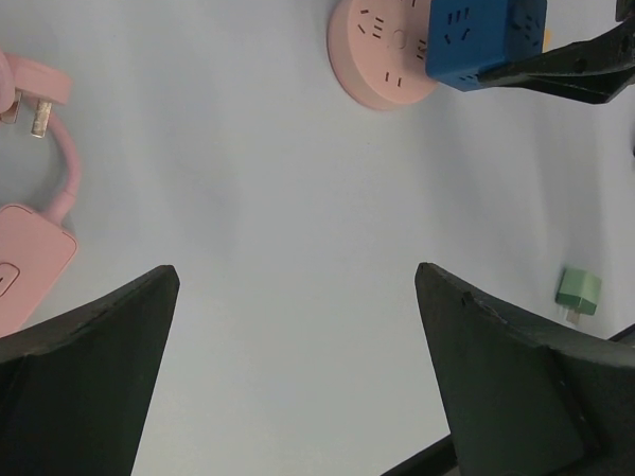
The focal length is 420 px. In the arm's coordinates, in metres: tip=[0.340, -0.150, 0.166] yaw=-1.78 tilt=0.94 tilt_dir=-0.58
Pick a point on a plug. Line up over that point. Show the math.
Plug: at (45, 84)
Going straight down, the gripper lands at: (197, 244)
Error right in the image ≈ -0.087 m
Error up in the image ≈ 0.090 m
Image right, in the arm's axes = (cos(yaw), sin(yaw)) = (cos(-1.78), sin(-1.78)) = (-0.208, -0.978)
Image up, in the arm's axes = (-sin(yaw), cos(yaw)) = (0.978, -0.208)
Move = error right × image right + error up × image up = -0.087 × (-0.208, -0.978) + 0.090 × (0.978, -0.208) = (0.106, 0.066) m
Goal = tip + move = (0.340, -0.150) + (0.106, 0.066) = (0.446, -0.084) m
Distance to move = √(0.106² + 0.066²) = 0.125 m
Lined up before the move (within 0.02 m)? 0.125 ≥ 0.02, so no
